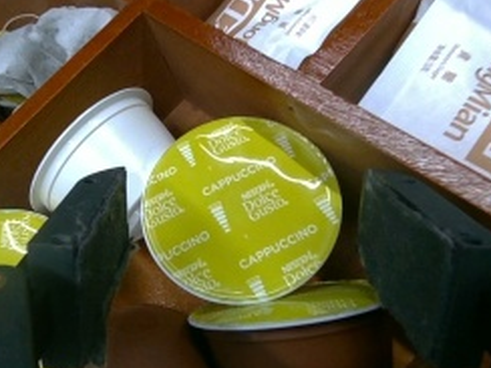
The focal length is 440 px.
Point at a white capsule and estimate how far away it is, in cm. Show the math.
Pixel: (103, 143)
Opposite edges: (56, 138), (150, 170)
Size in the image = √((150 - 56)² + (170 - 138)²) = 99 px
True size ≈ 2.8 cm
Depth = focal length · true size / size in the image = 440 · 2.8 / 99 = 12.4 cm
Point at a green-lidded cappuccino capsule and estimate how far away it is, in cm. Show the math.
Pixel: (238, 208)
Opposite edges: (143, 210), (341, 210)
Size in the image = 341 - 143 = 198 px
True size ≈ 5.2 cm
Depth = focal length · true size / size in the image = 440 · 5.2 / 198 = 11.6 cm
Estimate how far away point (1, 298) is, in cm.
5.9
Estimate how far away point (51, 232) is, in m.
0.07
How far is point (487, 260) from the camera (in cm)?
6.2
